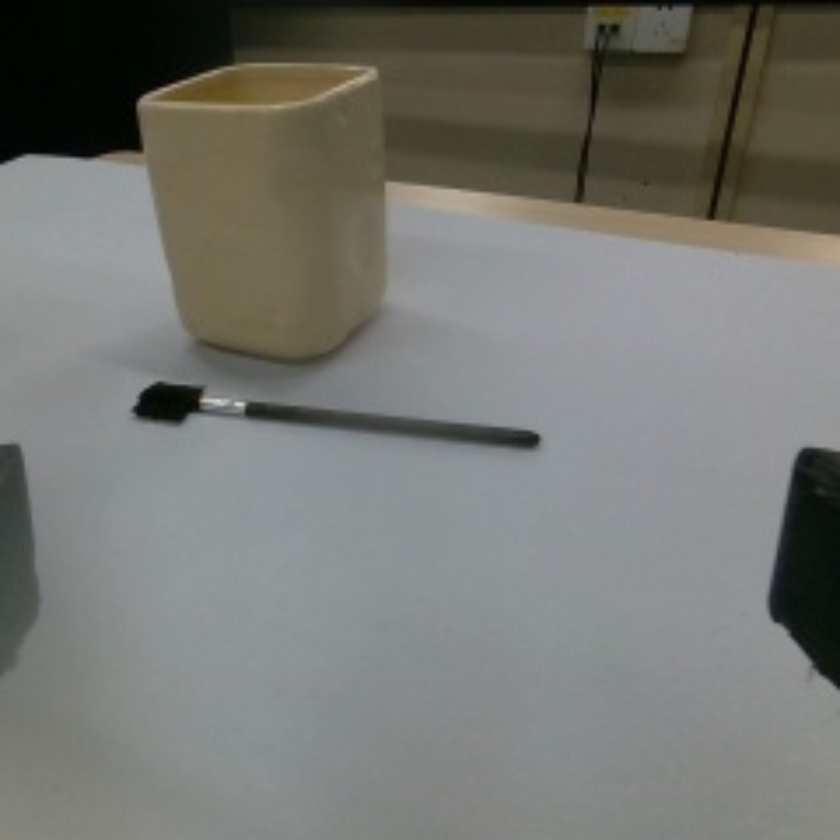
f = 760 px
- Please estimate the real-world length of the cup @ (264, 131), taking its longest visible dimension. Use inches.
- 5.3 in.
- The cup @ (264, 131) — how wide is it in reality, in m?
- 0.095 m.
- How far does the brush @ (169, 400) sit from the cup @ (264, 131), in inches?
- 4.5 in.
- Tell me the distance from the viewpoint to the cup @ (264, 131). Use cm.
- 27.6 cm.
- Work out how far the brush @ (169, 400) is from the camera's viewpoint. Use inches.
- 12.5 in.
